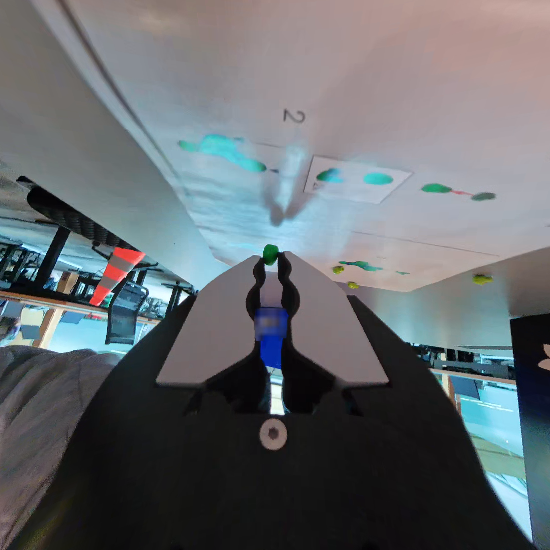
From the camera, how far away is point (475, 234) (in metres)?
0.11

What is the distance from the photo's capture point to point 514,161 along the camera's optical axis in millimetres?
66

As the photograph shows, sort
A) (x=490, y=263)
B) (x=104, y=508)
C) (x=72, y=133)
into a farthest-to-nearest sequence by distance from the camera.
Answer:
1. (x=490, y=263)
2. (x=72, y=133)
3. (x=104, y=508)

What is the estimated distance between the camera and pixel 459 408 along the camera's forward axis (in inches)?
145.45

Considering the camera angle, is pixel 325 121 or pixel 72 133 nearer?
pixel 325 121

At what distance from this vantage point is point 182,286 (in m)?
3.95

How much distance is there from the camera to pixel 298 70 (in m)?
0.06

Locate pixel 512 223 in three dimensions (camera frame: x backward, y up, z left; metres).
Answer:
(-0.093, 0.021, -0.096)

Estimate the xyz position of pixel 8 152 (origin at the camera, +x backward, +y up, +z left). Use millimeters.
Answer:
(-106, 56, 122)

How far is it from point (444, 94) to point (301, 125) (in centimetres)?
3.5

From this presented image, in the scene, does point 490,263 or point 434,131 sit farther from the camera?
point 490,263

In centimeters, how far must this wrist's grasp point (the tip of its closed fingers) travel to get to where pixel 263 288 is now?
15.5

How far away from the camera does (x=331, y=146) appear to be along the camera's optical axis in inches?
2.89

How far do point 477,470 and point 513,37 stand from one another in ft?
0.28

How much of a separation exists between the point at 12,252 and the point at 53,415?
4.45 m

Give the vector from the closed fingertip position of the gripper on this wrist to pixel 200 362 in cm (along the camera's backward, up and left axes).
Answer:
(7.5, -3.6, 2.0)

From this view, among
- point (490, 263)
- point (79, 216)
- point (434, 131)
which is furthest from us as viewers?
point (79, 216)

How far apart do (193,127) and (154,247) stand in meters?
0.16

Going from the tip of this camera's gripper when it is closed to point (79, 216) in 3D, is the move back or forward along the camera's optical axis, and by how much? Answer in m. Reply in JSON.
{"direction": "forward", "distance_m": 0.129}

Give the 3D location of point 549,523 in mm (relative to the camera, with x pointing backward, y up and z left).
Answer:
(-178, -192, -213)

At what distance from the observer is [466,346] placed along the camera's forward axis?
0.55m

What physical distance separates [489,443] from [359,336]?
20.673ft

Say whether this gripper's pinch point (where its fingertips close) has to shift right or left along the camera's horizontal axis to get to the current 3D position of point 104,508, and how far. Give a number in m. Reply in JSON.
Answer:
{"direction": "left", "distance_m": 0.028}

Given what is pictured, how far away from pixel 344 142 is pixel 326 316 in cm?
5.8

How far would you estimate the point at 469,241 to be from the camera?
113mm

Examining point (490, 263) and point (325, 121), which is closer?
point (325, 121)

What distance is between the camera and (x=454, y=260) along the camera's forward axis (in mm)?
137
